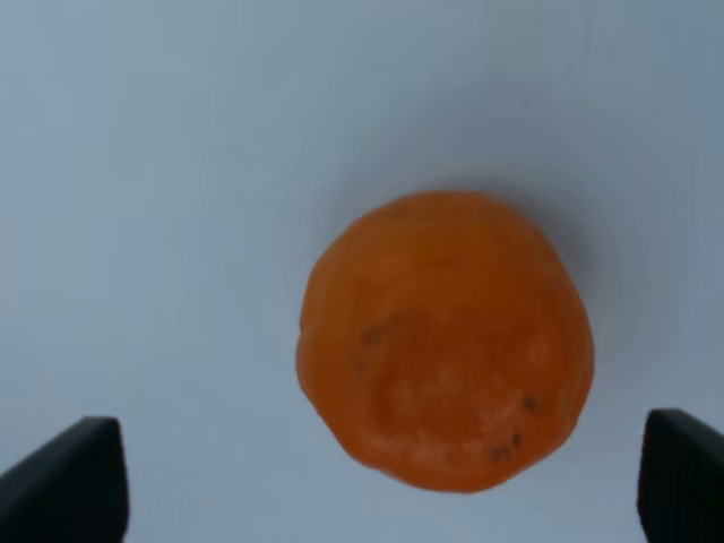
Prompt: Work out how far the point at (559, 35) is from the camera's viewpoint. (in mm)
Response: Roughly 192mm

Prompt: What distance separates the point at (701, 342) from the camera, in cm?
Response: Roughly 21.4cm

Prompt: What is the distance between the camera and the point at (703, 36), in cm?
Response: Roughly 18.9cm

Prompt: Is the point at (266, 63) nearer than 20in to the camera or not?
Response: Yes

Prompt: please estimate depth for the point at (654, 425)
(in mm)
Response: Roughly 113mm

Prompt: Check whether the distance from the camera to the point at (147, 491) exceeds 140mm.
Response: Yes

